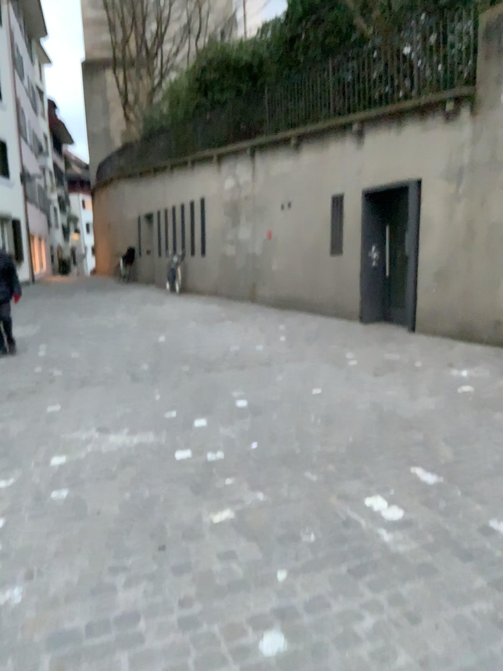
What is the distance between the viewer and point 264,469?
10.6 feet

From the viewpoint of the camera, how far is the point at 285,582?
2.12 meters

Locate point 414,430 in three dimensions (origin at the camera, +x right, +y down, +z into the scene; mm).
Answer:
(1087, 676, 3717)

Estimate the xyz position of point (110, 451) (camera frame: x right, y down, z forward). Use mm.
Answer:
(-932, 814, 3715)

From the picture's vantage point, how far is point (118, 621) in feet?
6.40

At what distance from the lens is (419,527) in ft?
8.07

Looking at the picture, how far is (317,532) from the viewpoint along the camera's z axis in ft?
8.13

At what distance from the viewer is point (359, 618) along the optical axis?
6.19 ft

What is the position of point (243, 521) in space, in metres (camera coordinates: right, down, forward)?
(-0.03, 0.91, 2.63)

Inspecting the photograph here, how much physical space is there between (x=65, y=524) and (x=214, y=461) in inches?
38.5

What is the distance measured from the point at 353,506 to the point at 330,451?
759 mm

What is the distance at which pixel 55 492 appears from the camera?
3.13 metres

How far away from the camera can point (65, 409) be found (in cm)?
477

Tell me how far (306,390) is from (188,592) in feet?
9.19

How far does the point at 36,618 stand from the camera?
201cm

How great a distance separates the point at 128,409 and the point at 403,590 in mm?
3064

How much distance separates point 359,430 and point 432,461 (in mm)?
699
